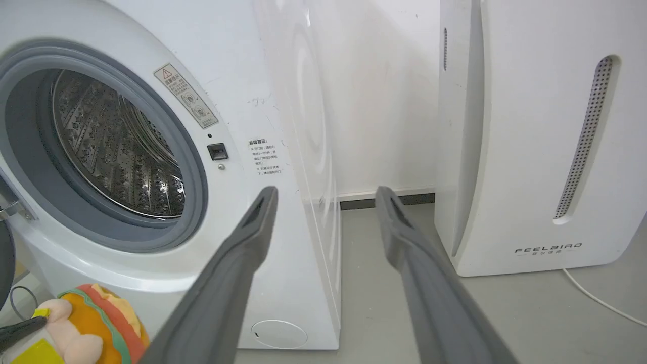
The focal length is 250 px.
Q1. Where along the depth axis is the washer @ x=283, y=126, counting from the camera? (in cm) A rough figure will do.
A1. about 29 cm

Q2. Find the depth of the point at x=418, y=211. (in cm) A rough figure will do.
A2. about 87 cm

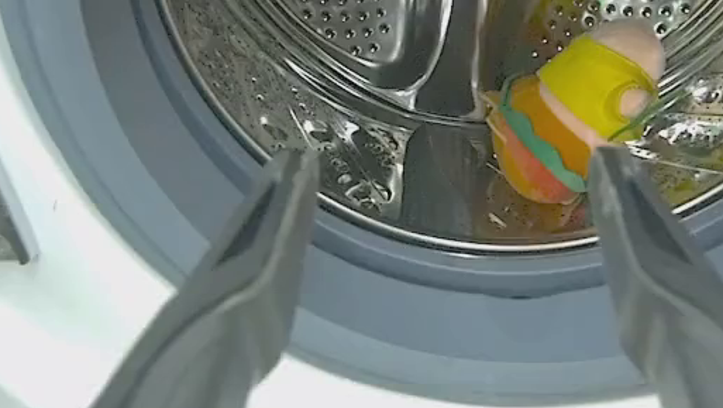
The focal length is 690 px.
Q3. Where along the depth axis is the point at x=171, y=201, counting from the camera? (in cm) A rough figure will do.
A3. about 27 cm

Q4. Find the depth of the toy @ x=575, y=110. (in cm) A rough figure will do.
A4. about 52 cm

